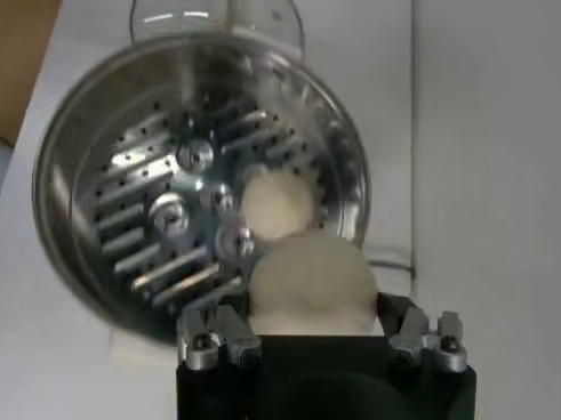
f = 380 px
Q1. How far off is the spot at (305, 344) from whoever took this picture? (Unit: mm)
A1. 162 mm

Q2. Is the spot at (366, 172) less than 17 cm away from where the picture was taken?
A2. no

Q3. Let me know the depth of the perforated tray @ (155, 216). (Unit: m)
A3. 0.396 m

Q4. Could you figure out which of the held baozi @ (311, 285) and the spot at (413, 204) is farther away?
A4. the spot at (413, 204)

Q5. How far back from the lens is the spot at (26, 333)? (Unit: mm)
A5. 478 mm

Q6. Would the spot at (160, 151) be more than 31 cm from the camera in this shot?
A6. yes

